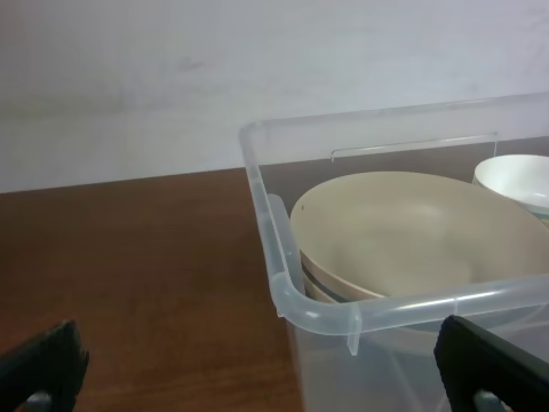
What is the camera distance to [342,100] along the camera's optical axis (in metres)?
0.60

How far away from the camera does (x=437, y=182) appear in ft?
1.26

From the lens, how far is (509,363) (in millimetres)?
70

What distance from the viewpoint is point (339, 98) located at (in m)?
0.60

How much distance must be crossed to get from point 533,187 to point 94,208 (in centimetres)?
56.1

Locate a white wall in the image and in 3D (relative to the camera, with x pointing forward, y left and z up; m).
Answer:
(69, 69), at (0.528, 0.298, 0.199)

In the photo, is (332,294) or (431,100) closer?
(332,294)

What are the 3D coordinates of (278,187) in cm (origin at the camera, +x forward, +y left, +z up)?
(41.5, -0.4, 2.1)

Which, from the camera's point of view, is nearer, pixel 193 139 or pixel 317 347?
pixel 317 347

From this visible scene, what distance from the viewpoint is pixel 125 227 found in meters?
0.47

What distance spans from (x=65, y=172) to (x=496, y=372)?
653 mm

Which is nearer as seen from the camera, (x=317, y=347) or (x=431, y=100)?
(x=317, y=347)

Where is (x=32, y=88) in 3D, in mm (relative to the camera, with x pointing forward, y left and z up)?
(532, 356, 172)

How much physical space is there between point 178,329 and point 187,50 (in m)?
0.40

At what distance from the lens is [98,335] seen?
319 mm

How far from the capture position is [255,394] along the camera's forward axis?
0.876ft

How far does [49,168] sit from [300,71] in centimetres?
43.0

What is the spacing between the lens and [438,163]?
428 mm
